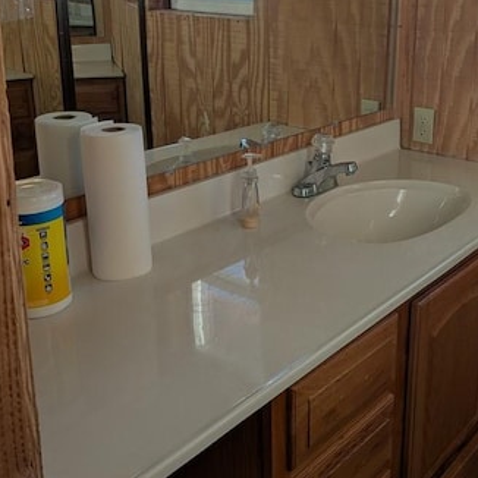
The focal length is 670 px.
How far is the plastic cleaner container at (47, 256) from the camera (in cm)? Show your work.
Edges: (37, 177), (48, 315)
True size ≈ 22.4 cm
Size in pixels = √((48 − 37)² + (315 − 177)²) = 138 px
Distance = focal length × true size ÷ size in pixels = 670 × 22.4 ÷ 138 = 108.8 cm
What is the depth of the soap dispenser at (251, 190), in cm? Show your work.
Edges: (254, 152), (248, 228)
True size ≈ 16.9 cm
Size in pixels = √((254 − 248)² + (228 − 152)²) = 76 px
Distance = focal length × true size ÷ size in pixels = 670 × 16.9 ÷ 76 = 149.0 cm
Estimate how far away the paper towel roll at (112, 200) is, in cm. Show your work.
Edges: (110, 121), (123, 279)
True size ≈ 28.1 cm
Size in pixels = √((123 − 110)² + (279 − 121)²) = 159 px
Distance = focal length × true size ÷ size in pixels = 670 × 28.1 ÷ 159 = 118.4 cm
